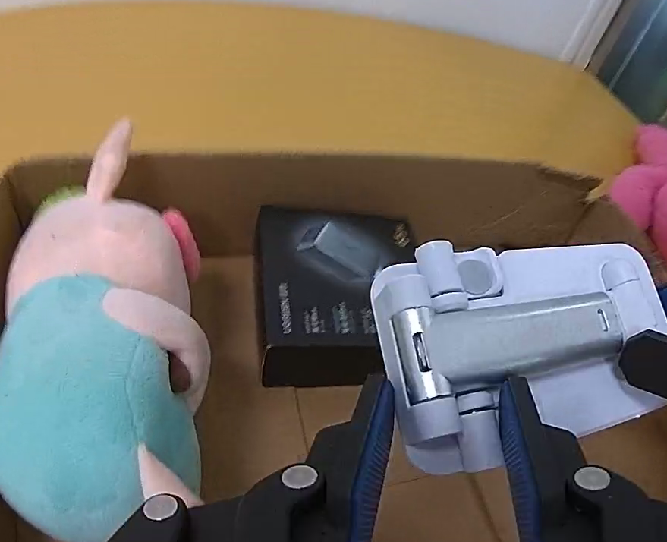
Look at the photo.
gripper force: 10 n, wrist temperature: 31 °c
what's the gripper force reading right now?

10 n

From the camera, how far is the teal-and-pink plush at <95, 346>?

14.9 cm

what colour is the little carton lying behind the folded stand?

it's black with some pale printing on it.

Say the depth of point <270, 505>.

7.3 cm

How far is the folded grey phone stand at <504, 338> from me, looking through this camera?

11.6 cm

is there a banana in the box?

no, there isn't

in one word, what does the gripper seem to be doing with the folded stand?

grasping

